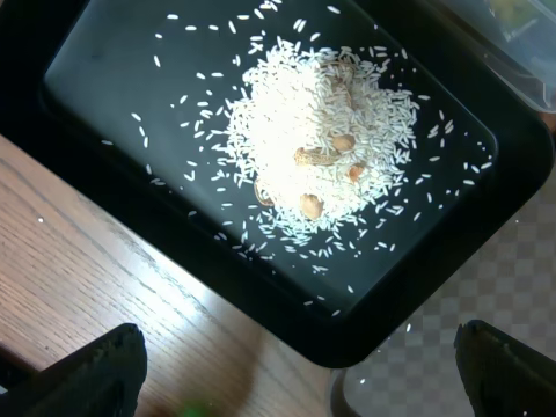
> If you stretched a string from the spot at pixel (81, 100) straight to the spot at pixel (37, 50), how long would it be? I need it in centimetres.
3.4 cm.
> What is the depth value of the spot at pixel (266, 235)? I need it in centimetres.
25.1 cm.
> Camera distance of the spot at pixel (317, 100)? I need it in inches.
8.8 in.
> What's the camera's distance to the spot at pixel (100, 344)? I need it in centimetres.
8.2 cm.
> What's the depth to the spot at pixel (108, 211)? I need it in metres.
0.211 m.
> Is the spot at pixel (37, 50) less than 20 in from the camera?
Yes.
